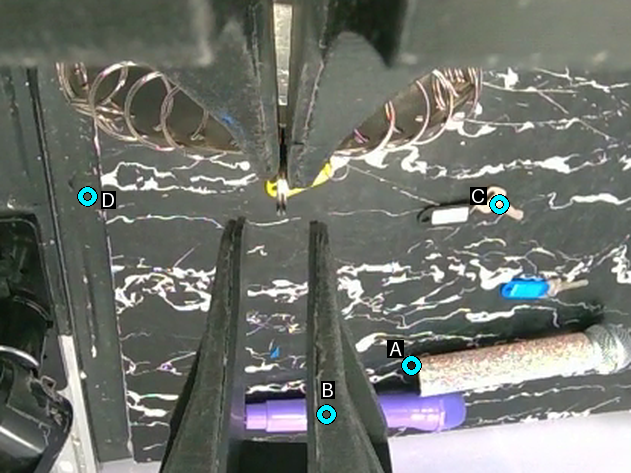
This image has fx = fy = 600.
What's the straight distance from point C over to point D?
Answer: approx. 13 inches
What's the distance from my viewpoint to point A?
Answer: approx. 25 inches
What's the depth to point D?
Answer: approx. 17 inches
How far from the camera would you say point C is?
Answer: approx. 20 inches
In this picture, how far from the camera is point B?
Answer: approx. 5 inches
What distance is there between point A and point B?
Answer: approx. 20 inches
